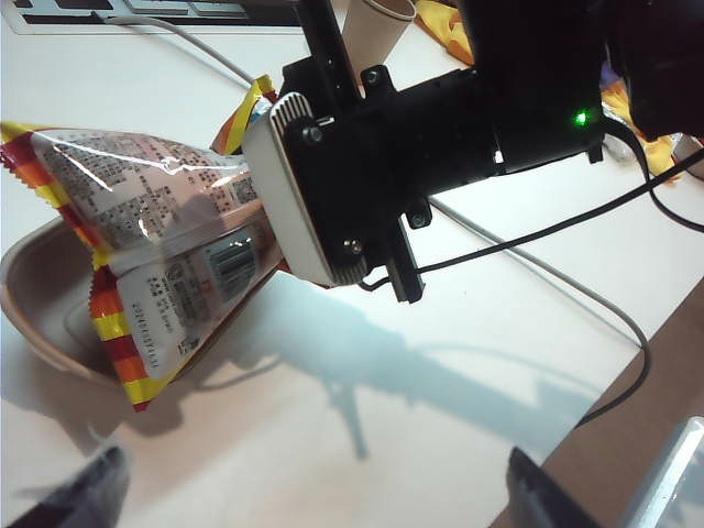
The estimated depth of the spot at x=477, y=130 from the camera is 22.7 centimetres.
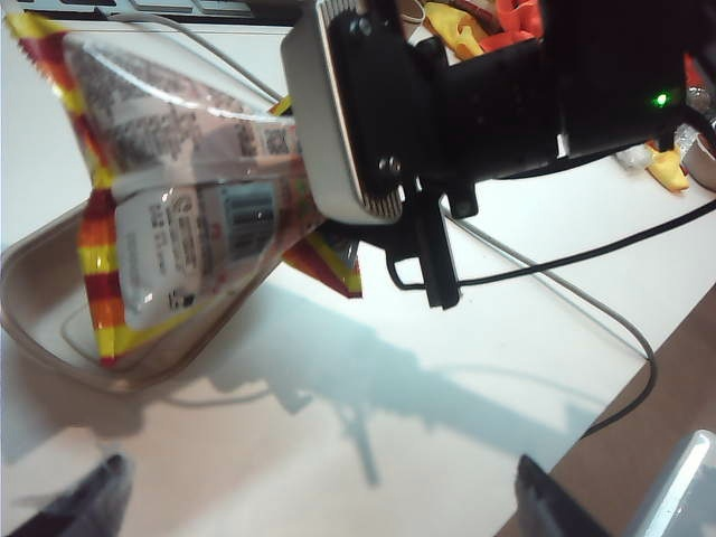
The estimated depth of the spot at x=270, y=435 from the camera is 32.2 centimetres.
